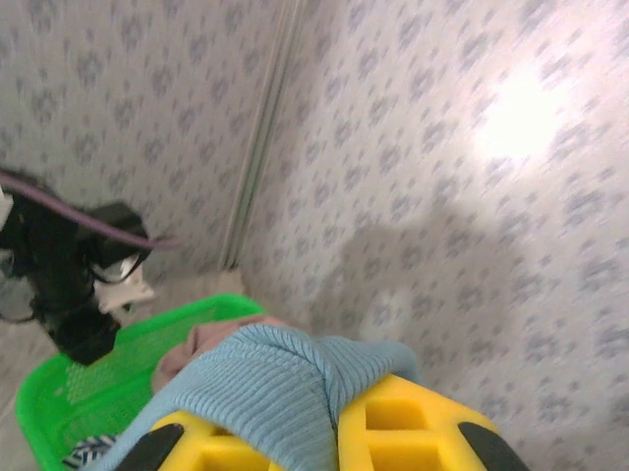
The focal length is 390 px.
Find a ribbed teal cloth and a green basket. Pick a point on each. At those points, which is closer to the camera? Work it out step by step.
Ribbed teal cloth: pixel (276, 385), depth ≈ 6.7 cm
Green basket: pixel (69, 402), depth ≈ 50.1 cm
Depths: 6.7 < 50.1
Closer: ribbed teal cloth
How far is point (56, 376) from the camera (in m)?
0.480
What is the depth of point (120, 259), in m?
0.447
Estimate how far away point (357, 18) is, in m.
0.675
